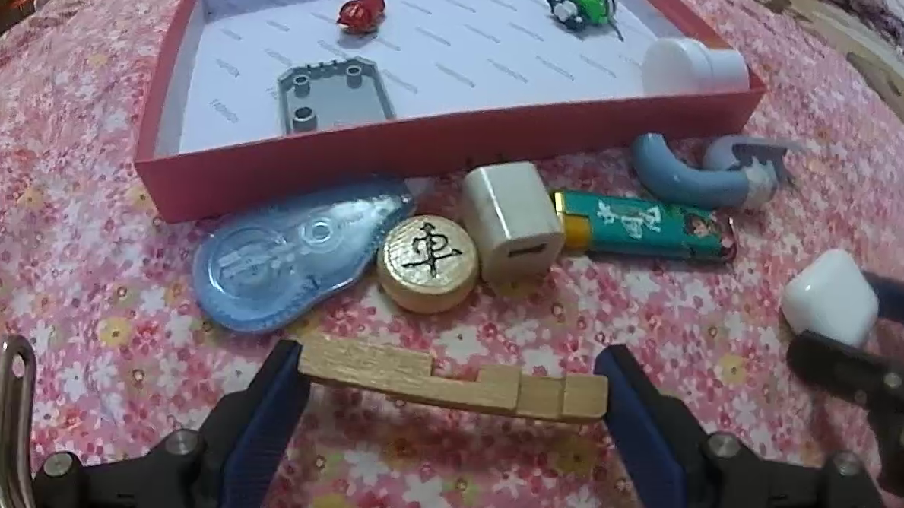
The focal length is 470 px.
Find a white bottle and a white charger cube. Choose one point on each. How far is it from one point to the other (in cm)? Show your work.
White bottle: pixel (693, 65), depth ≈ 17.9 cm
White charger cube: pixel (513, 224), depth ≈ 13.6 cm
Offset in the image plane ≈ 11.5 cm
Depth offset = 17.9 - 13.6 = 4.3 cm
Distance = √(offset in the image plane² + depth offset²) = √(11.5² + 4.3²) = 12.3 cm
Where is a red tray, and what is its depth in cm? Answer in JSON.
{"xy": [407, 154], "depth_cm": 16.0}
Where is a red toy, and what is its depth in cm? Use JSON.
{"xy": [360, 11], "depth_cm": 21.7}
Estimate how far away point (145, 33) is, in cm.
22.2
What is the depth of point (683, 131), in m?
0.198
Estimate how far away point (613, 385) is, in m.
0.101
